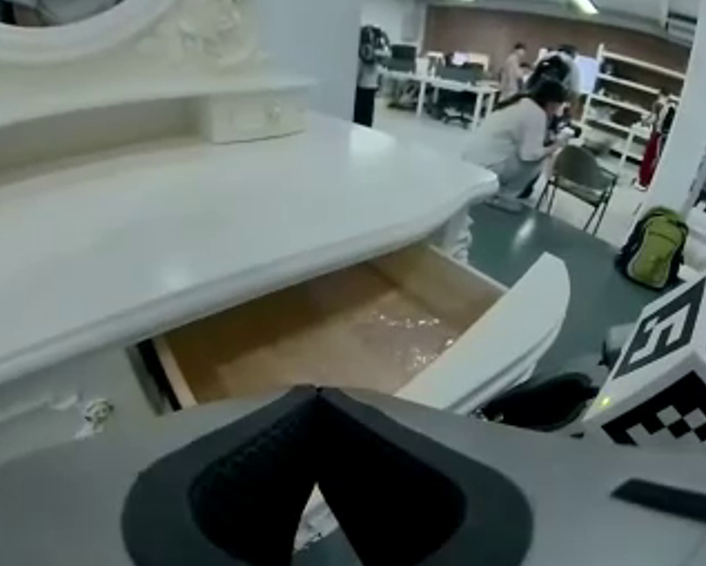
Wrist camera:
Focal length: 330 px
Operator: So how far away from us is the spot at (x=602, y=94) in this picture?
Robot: Its depth is about 405.7 centimeters.
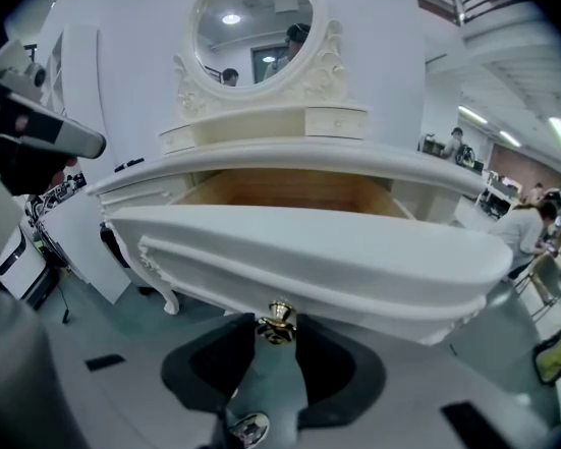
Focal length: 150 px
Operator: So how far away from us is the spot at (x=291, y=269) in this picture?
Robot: Its depth is about 8.1 centimeters.
